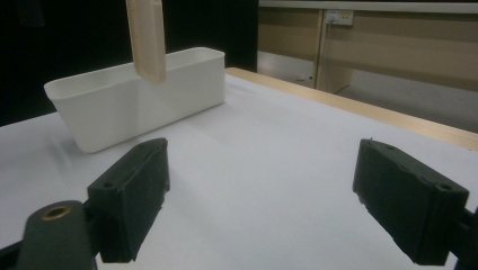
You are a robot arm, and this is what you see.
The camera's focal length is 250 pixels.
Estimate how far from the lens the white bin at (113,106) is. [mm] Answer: 350 millimeters
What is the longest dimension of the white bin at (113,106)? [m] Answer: 0.257 meters
